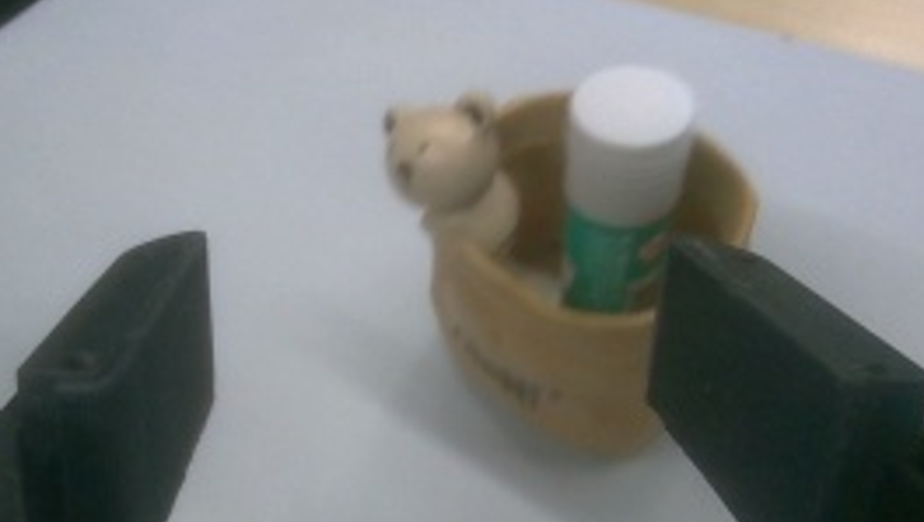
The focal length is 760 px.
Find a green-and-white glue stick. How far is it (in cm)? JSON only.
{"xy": [628, 131], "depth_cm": 17.7}
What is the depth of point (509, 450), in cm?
23.0
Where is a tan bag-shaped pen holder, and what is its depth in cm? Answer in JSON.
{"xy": [558, 359], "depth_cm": 18.2}
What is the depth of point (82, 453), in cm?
6.6
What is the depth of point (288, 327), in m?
0.276
